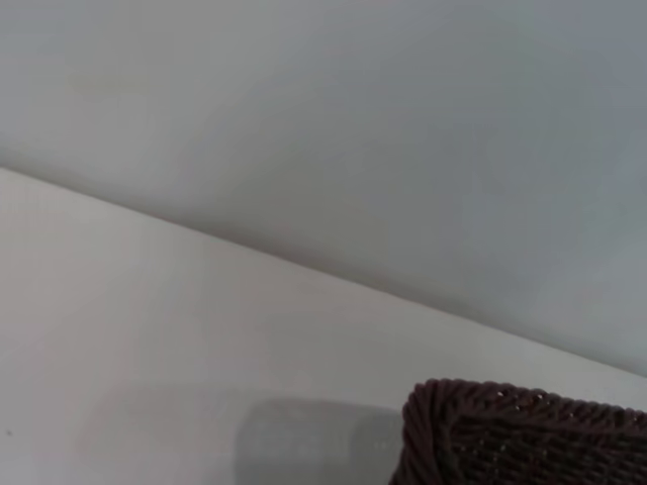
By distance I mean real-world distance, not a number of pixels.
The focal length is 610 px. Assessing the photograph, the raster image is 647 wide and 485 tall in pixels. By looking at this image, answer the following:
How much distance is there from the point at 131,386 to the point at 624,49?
274mm

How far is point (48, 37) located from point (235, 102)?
85 millimetres

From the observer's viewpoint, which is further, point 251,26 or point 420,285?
point 420,285

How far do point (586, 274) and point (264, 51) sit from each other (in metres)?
0.28

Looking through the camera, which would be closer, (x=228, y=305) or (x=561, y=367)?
(x=228, y=305)

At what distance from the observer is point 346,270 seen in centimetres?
41.7

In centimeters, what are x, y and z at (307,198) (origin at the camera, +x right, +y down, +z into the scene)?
(-0.5, -2.7, 35.5)

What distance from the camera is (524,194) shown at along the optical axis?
0.36m

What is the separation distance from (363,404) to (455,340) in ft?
0.38

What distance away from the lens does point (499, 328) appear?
480 millimetres

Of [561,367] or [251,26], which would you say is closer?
[251,26]

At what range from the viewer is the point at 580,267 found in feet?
1.39

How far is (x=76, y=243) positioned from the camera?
0.31 meters

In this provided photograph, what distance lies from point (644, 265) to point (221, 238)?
0.29m

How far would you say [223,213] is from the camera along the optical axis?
36.5 cm

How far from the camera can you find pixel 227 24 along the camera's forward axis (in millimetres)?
266

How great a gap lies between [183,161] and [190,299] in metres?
0.07

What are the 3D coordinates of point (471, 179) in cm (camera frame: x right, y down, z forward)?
(8.7, -3.7, 34.8)

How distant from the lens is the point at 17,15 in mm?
261

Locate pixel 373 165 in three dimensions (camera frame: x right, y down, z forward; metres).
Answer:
(0.031, -0.044, 0.336)

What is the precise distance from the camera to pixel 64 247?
302 mm
